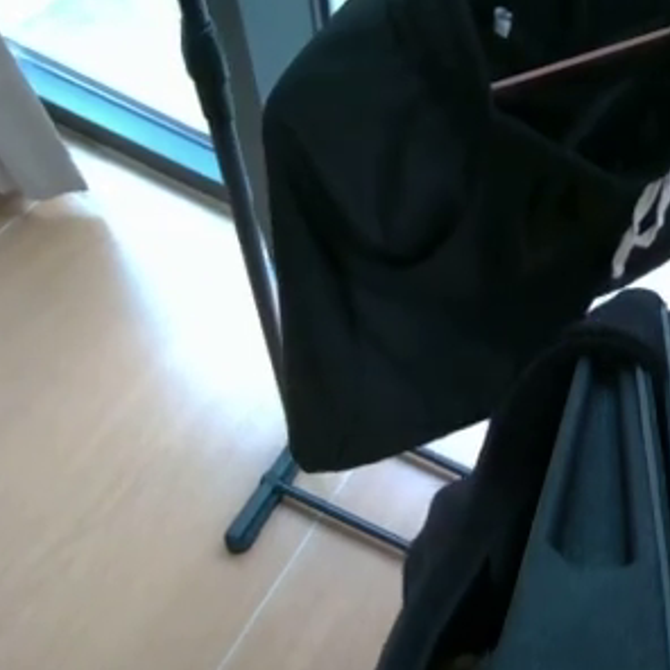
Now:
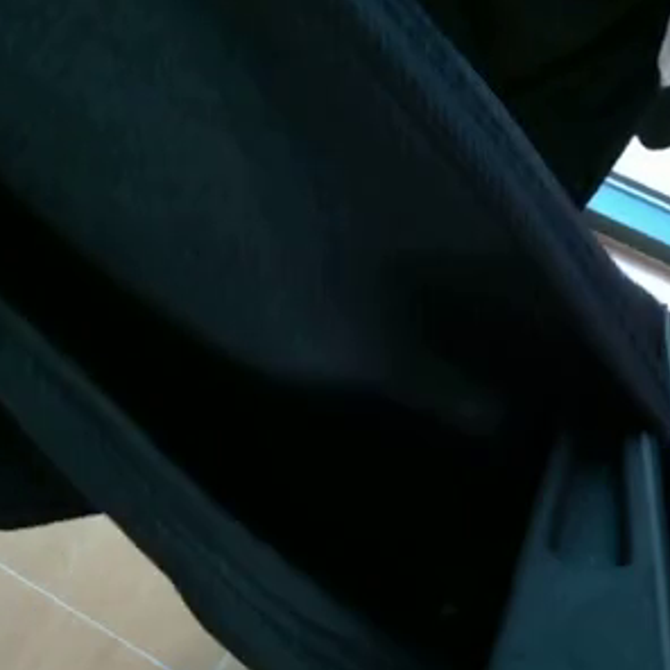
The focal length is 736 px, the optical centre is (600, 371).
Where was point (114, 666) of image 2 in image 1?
out of view
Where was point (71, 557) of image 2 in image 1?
out of view
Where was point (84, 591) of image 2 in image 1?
out of view
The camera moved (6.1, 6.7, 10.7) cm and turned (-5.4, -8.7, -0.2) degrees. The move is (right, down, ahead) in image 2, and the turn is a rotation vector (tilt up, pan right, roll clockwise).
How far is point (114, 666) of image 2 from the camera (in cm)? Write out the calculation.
Match in image 1: out of view, so can't triangulate
Depth by eye ≈ 103.5 cm
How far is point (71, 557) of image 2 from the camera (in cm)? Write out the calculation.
Match in image 1: out of view, so can't triangulate
Depth by eye ≈ 108.9 cm
